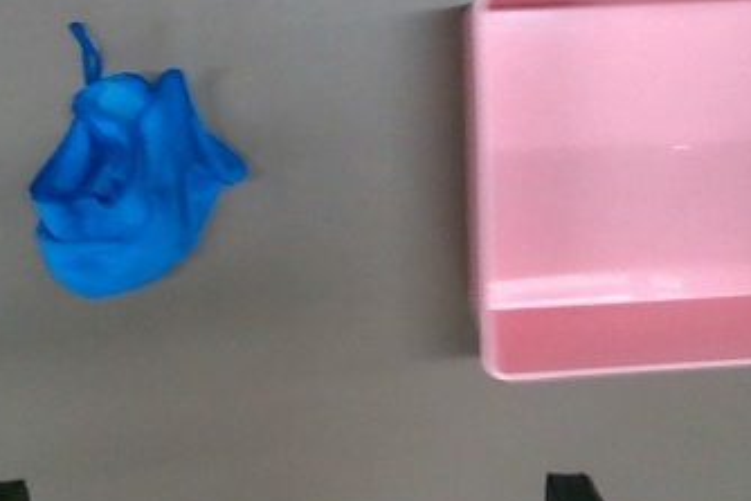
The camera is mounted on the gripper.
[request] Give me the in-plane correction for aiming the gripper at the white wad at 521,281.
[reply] There isn't a white wad in this view.
